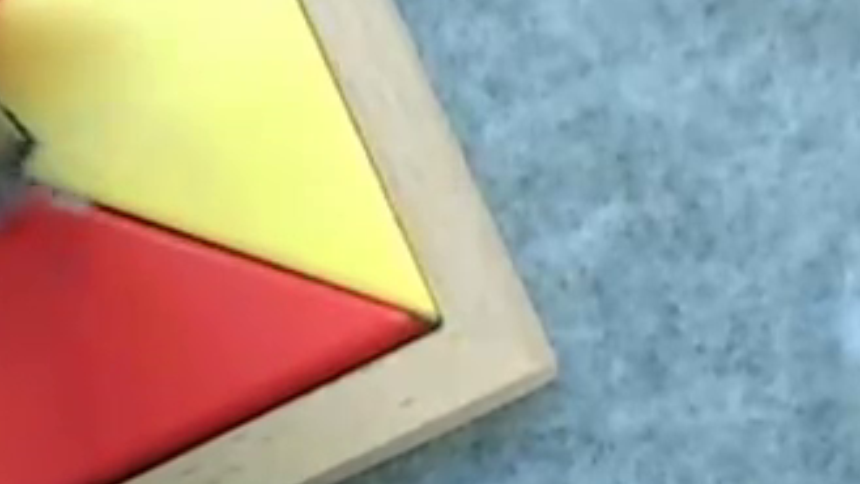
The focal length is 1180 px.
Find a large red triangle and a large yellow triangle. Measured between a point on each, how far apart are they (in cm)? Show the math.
Large red triangle: at (27, 362), depth ≈ 14.0 cm
Large yellow triangle: at (160, 61), depth ≈ 14.2 cm
Difference across the image ≈ 3.9 cm
Depth difference = 14.2 − 14.0 = 0.2 cm
Total distance = √(difference across the image² + depth difference²) = √(3.9² + 0.2²) = 3.9 cm
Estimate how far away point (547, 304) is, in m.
0.140
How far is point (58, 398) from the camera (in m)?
0.139
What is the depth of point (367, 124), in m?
0.138
